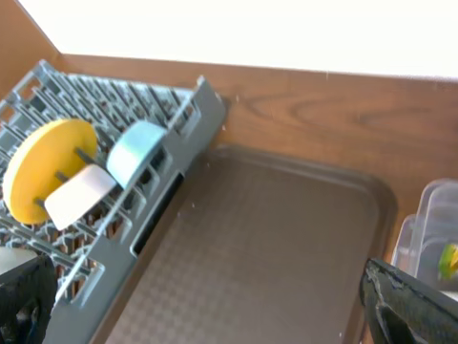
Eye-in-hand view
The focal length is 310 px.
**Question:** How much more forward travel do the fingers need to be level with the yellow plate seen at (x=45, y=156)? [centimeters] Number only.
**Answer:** 34.2

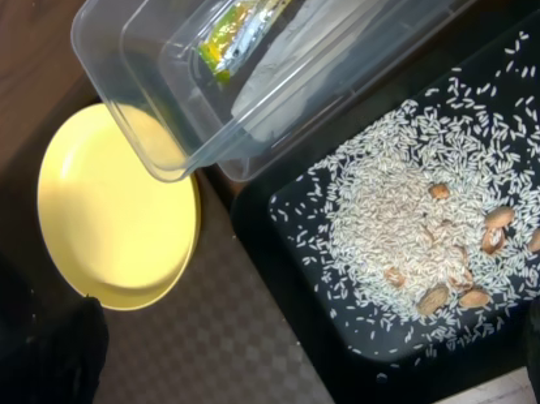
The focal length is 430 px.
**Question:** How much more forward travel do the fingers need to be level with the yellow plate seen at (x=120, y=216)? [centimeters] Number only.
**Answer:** 27.3

